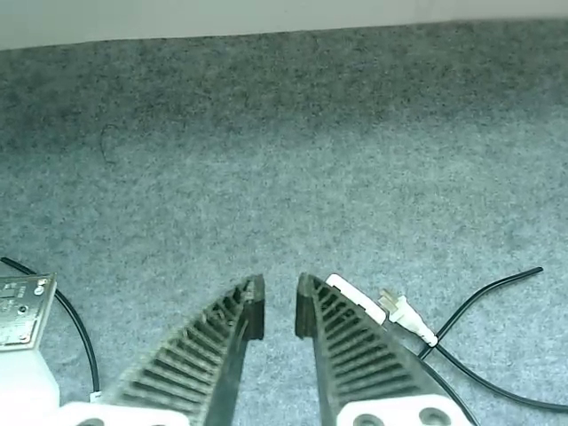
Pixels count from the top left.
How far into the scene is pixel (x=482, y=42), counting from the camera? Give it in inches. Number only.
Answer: 14.8
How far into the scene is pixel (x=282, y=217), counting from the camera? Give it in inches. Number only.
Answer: 12.6
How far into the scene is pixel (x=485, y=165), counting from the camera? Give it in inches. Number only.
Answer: 13.5
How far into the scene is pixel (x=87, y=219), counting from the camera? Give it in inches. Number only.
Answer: 12.3
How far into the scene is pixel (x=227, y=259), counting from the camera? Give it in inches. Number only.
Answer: 12.2
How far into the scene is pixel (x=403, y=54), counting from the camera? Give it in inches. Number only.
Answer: 14.4
